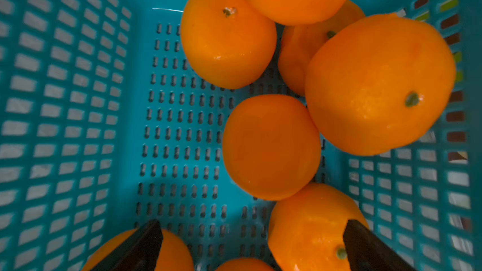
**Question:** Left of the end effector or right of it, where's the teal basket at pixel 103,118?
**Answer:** From what I can see, left.

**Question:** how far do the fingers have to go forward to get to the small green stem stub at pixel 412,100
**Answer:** About 0.026 metres.

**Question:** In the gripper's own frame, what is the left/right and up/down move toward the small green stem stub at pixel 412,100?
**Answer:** You'd move 0.078 metres to the right and 0.055 metres up.

